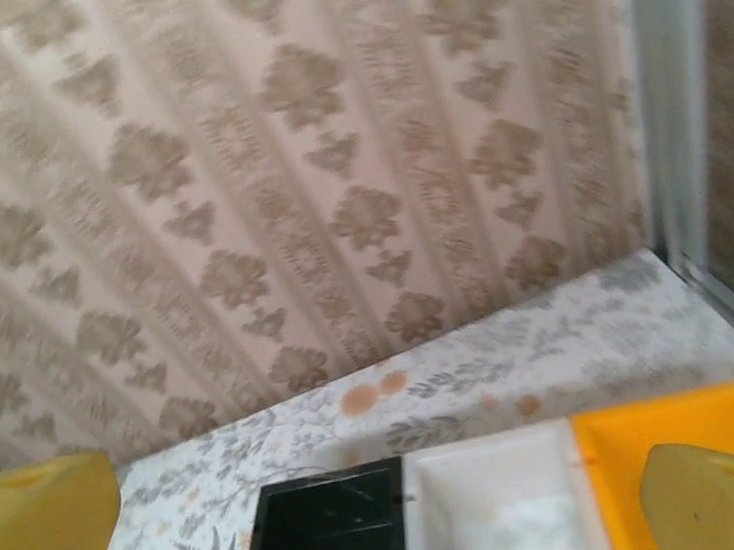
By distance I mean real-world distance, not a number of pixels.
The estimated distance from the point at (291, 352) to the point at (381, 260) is fifteen centimetres.
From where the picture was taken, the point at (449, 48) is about forty-two centimetres away.
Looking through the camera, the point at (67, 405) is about fifty-seven centimetres away.
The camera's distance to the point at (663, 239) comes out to fifty-four centimetres.
